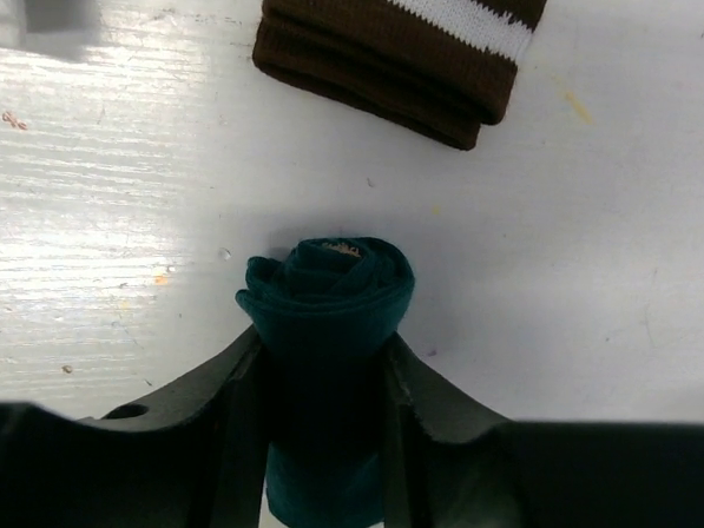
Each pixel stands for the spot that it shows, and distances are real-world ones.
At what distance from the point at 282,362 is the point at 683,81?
0.509 ft

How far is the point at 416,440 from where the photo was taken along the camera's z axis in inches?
2.46

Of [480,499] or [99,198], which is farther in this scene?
[99,198]

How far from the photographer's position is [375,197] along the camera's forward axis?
146 mm

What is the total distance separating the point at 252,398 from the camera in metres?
0.099

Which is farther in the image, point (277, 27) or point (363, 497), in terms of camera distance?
point (363, 497)

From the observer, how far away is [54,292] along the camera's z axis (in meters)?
0.137

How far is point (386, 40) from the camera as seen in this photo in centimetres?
11.9

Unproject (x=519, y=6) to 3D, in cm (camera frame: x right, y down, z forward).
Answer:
(4.6, -7.0, 12.7)

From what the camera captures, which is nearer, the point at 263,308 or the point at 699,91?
the point at 263,308

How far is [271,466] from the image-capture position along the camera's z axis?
0.134 metres

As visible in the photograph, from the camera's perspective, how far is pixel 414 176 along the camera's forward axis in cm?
14.6

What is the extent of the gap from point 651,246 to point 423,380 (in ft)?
0.415

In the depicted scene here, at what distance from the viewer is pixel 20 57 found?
0.116 meters

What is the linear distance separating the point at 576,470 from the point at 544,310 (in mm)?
151

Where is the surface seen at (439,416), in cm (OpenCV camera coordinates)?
(1.4, 2.5, 7.5)

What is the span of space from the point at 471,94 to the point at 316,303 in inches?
2.77

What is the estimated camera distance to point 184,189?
0.134 metres

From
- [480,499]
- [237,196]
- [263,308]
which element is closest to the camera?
[480,499]

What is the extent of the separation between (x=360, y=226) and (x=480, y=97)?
0.051m

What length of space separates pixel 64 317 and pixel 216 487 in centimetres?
9.7

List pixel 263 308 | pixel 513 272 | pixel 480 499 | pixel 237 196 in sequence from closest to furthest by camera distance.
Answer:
1. pixel 480 499
2. pixel 263 308
3. pixel 237 196
4. pixel 513 272

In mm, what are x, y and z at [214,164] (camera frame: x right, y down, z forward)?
(-40, -29, 134)
